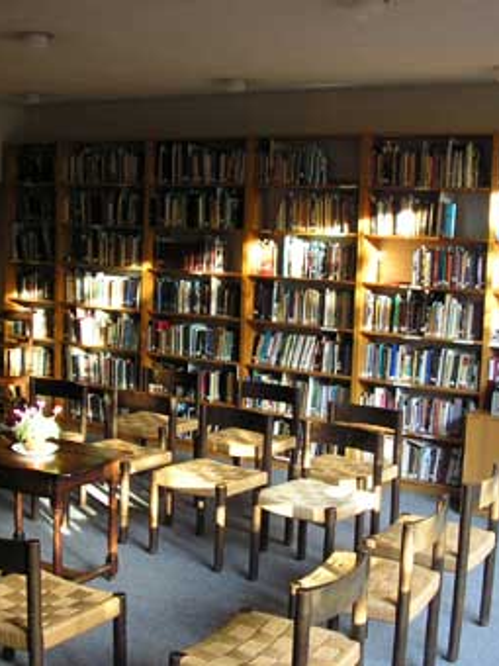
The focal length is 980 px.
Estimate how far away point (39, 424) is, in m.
5.051
